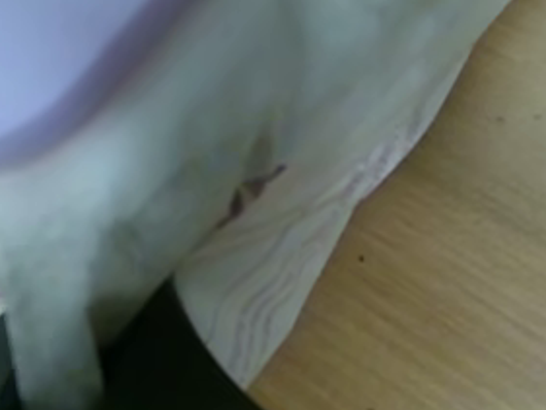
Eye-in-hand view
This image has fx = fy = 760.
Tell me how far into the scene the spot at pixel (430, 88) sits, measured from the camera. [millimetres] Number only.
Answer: 177
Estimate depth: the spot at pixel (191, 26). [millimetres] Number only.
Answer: 113
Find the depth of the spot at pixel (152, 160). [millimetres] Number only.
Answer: 110
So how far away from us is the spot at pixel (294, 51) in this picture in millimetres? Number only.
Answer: 127
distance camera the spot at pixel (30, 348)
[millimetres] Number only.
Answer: 97
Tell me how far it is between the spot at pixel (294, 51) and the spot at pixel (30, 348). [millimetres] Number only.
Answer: 64
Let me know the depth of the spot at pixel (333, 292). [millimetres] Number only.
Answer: 168
